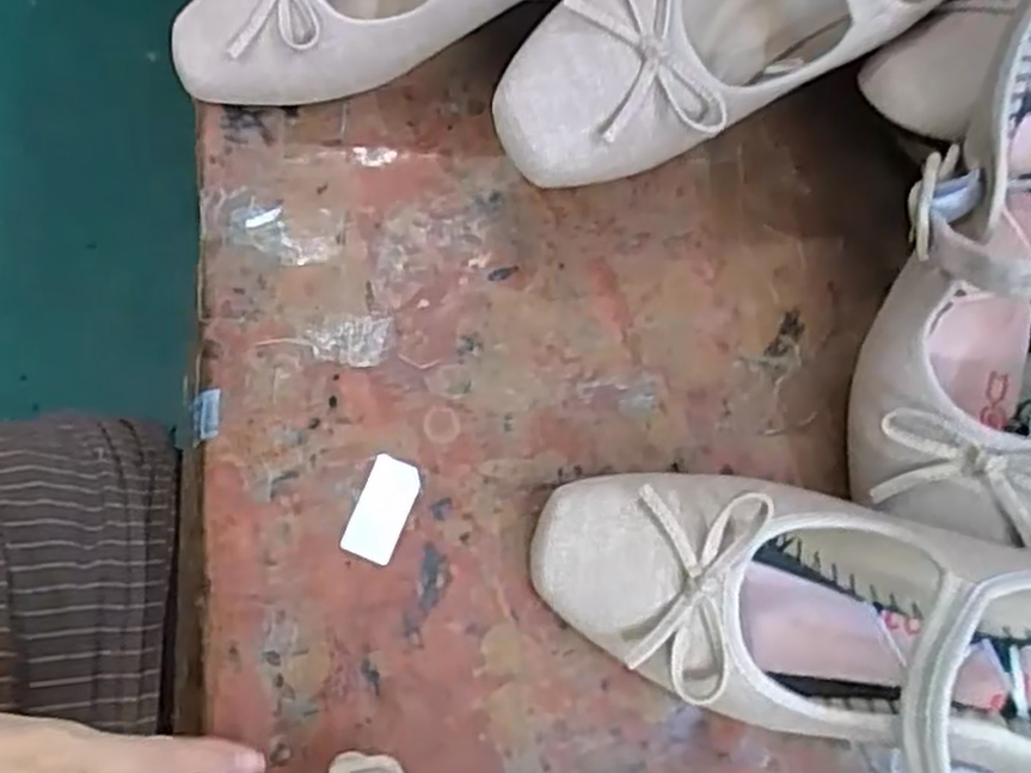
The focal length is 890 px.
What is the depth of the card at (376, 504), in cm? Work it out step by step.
Opposite edges: (402, 461), (360, 560)
Actual size ≈ 4.3 cm
Apparent size = √((402 - 360)² + (560 - 461)²) = 108 px
Depth = focal length · actual size / apparent size = 890 · 4.3 / 108 = 35.4 cm
